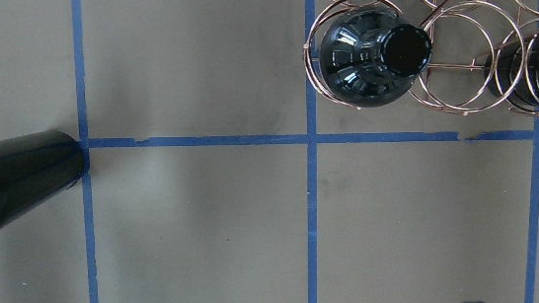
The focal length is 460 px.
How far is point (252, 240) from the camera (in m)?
0.506
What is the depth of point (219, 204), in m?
0.502
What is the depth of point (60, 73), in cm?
48.9
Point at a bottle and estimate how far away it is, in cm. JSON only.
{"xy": [374, 53], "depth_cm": 24.1}
